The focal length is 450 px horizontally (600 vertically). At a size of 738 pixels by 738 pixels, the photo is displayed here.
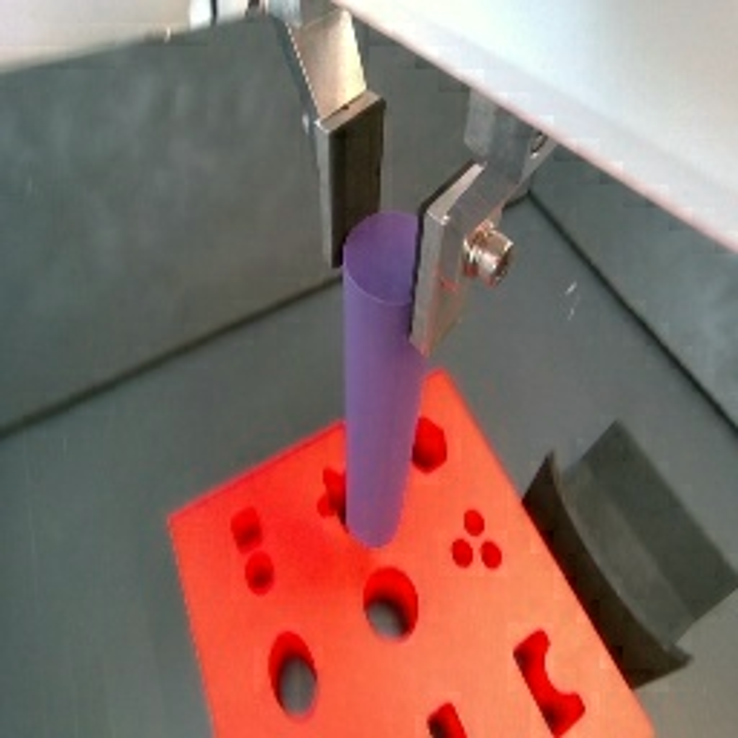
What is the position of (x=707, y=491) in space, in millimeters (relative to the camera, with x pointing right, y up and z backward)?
(308, -79, -396)

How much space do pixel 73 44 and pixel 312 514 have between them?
2.470ft

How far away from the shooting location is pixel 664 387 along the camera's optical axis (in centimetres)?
44.7

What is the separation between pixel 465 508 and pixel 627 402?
0.22 m

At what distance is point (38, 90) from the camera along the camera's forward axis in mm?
371

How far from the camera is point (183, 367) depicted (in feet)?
1.42

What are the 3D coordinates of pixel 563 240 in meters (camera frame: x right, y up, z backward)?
(0.247, 0.120, -0.546)

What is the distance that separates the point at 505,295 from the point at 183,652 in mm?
399

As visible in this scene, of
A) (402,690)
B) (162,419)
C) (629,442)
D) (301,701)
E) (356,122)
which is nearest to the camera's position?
(356,122)

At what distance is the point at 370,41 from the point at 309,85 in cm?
39.3

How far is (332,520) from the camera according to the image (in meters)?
0.32

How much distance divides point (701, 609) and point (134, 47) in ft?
1.90

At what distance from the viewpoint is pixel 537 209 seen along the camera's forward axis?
22.51 inches

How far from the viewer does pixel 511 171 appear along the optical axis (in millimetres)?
116

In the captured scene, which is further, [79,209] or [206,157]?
[206,157]

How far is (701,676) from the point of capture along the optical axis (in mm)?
326

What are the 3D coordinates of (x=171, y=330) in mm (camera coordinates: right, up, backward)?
(-180, 30, -429)

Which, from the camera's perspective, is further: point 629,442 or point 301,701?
point 629,442

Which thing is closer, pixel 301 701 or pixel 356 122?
pixel 356 122

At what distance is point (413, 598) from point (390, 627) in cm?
3.1

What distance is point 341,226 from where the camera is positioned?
157 mm

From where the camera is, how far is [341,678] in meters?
0.27

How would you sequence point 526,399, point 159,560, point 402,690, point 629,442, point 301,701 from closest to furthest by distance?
point 402,690 → point 301,701 → point 159,560 → point 629,442 → point 526,399
